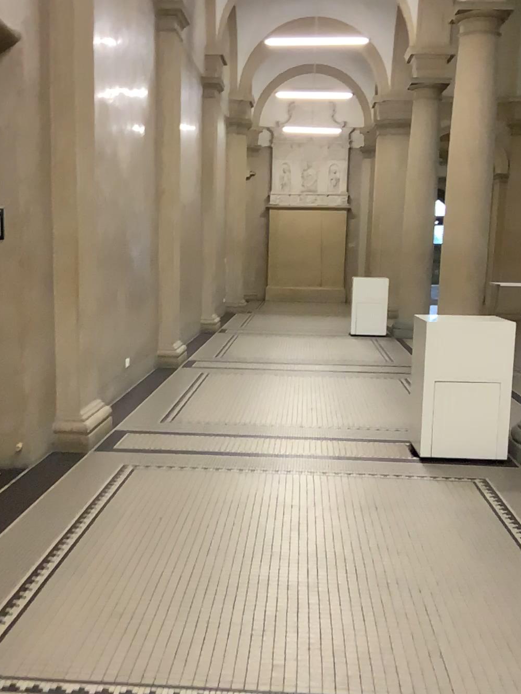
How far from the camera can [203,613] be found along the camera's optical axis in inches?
130

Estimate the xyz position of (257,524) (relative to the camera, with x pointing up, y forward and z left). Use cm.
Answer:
(-95, 440, 2)

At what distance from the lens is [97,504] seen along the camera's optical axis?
4.67 meters

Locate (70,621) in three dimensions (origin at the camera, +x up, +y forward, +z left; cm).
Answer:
(-108, 321, 75)

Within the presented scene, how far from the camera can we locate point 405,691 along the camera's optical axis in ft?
9.03

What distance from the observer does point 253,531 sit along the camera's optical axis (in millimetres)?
4276

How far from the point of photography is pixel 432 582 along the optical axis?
367 cm

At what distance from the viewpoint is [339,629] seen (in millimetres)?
3194

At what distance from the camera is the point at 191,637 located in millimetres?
3103

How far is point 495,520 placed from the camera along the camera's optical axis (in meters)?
4.51

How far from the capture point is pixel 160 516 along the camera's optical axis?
448 cm
